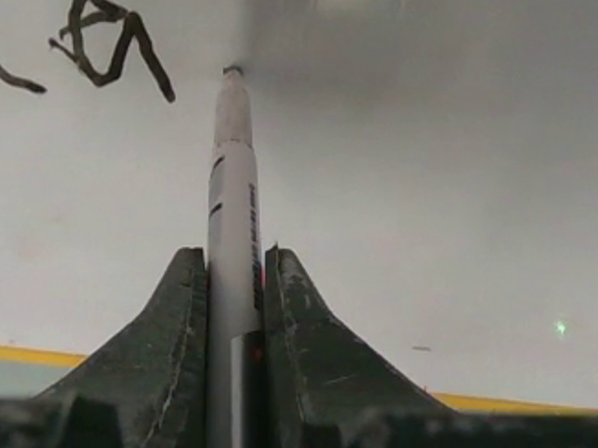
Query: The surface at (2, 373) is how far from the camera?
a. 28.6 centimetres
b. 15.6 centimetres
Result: a
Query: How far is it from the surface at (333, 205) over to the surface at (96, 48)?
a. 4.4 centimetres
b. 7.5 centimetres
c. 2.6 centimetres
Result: b
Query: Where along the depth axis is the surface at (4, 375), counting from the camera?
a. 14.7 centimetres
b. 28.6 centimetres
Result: b
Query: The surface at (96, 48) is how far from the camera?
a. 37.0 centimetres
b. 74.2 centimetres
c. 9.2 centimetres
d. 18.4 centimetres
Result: d
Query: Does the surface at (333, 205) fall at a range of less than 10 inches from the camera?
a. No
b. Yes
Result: b
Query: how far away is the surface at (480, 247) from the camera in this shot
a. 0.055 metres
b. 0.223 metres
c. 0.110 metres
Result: b
